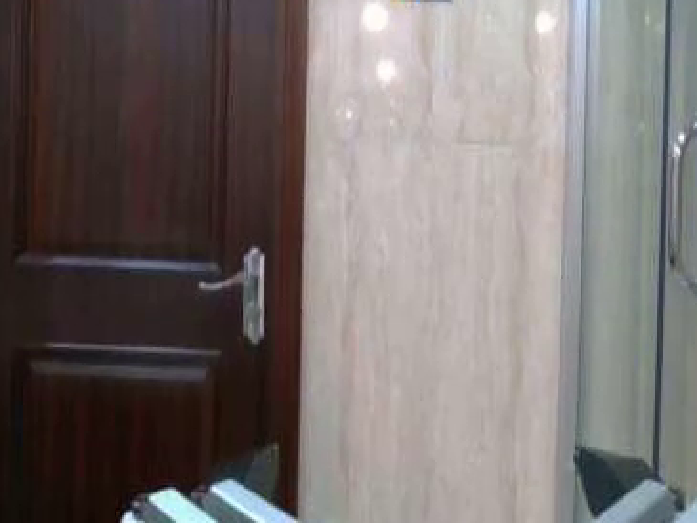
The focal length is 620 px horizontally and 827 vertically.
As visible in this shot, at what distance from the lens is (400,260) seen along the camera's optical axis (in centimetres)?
122.3

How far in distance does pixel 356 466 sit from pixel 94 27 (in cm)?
89.4

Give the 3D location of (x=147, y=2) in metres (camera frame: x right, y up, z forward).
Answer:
(-0.427, 0.418, 1.358)

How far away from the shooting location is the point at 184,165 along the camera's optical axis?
1.35 metres

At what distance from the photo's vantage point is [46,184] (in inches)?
54.27

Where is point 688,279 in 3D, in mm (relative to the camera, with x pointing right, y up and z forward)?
(457, -18, 795)

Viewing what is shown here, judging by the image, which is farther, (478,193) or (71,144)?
(71,144)

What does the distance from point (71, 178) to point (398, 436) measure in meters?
0.81

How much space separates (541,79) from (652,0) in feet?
0.75

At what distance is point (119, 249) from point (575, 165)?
964 millimetres

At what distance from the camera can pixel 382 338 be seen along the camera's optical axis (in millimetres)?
1225

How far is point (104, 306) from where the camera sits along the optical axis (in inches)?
53.88

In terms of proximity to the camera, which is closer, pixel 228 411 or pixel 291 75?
pixel 291 75

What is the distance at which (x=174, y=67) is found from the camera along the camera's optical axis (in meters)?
1.35

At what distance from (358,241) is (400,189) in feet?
0.37

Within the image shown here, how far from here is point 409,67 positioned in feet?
4.00

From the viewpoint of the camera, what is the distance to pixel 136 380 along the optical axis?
53.67 inches

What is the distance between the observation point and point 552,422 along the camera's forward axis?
1222 mm

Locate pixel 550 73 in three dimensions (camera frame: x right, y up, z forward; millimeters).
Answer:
(411, 287, 1221)

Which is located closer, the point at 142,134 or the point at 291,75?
the point at 291,75

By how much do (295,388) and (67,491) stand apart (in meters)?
0.56
